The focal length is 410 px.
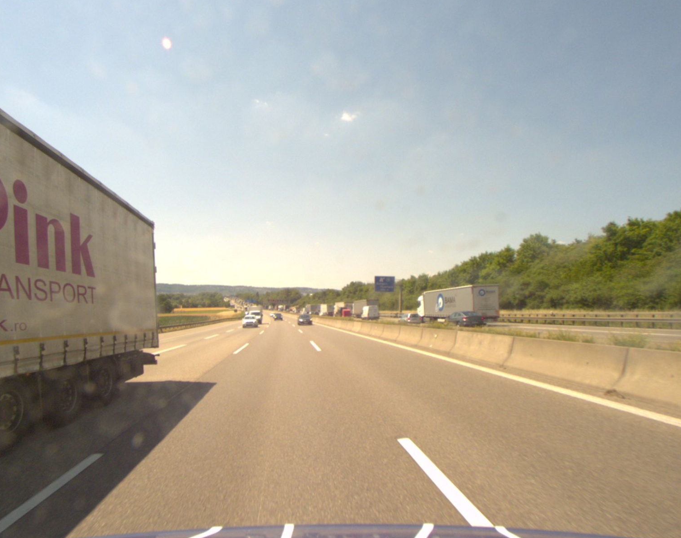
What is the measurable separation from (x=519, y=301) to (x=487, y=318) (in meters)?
35.1

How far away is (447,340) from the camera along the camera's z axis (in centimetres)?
1512

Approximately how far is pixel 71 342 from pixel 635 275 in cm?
5504

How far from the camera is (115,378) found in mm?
7049

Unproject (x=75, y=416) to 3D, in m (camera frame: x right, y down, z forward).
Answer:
(-4.10, 2.25, 5.63)

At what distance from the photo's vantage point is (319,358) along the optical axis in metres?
14.9

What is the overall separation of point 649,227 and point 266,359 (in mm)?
57324

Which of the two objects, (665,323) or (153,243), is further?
(665,323)

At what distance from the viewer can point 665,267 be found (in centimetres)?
4593

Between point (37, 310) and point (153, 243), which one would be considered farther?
point (153, 243)

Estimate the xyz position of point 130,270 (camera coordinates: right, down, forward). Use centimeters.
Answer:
(-443, 4, 815)

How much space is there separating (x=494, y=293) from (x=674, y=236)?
941 inches

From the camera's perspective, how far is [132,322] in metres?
8.07

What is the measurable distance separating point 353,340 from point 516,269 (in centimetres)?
6002

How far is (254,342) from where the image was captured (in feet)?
78.9

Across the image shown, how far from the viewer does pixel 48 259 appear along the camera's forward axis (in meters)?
5.32

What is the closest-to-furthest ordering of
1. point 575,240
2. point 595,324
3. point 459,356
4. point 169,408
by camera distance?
point 169,408 → point 459,356 → point 595,324 → point 575,240

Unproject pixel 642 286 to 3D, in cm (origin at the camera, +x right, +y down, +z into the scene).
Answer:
(3005, 218, 4591)

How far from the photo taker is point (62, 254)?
5.70m

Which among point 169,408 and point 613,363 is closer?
point 169,408

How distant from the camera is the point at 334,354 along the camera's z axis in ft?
52.1

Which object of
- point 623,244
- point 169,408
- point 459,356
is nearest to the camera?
point 169,408

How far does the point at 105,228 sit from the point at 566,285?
60.9 m
